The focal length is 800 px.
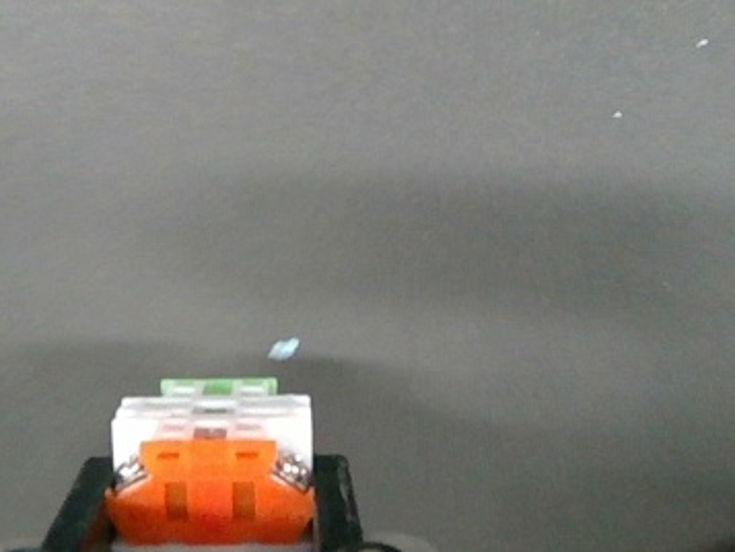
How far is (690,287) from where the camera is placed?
0.218m

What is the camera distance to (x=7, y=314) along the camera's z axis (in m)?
0.201

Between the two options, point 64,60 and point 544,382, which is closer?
point 64,60

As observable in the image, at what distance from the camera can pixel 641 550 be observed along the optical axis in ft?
0.782

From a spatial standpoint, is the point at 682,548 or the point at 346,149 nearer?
the point at 346,149

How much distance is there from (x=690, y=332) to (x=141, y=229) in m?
0.146

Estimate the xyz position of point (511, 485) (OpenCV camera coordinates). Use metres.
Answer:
(0.039, 0.057, 0.229)

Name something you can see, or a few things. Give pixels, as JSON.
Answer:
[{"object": "orange band", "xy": [215, 454]}]

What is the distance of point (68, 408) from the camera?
210mm

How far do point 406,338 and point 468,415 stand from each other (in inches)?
1.10

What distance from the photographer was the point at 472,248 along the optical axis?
20.9 centimetres

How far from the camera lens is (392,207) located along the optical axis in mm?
204

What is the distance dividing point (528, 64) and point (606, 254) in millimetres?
53

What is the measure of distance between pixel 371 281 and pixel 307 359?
0.089 feet

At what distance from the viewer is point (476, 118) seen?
0.655 ft

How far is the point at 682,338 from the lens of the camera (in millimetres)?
221

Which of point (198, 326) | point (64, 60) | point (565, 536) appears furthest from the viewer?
point (565, 536)

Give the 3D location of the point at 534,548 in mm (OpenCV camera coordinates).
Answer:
(46, 76, 235)
